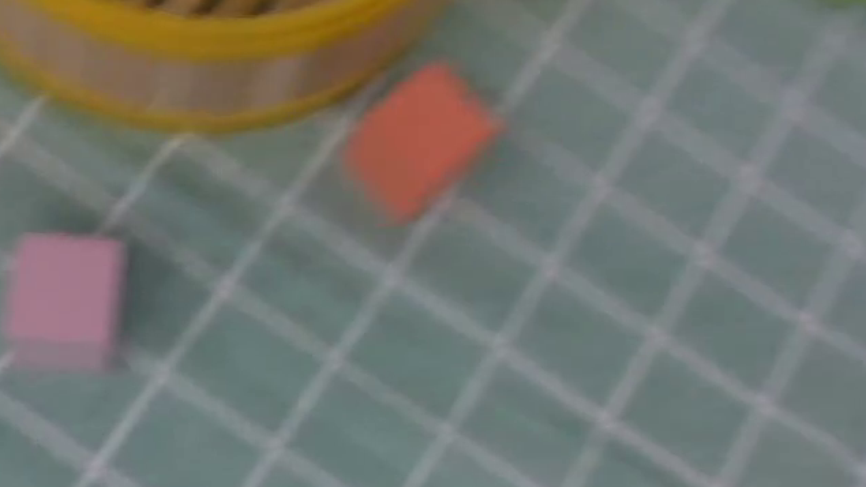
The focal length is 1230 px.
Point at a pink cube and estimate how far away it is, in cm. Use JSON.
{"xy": [66, 287], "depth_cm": 41.5}
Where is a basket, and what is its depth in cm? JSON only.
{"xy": [157, 48], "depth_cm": 40.6}
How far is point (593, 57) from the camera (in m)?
0.507
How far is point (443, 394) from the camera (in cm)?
45.4
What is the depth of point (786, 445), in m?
0.453
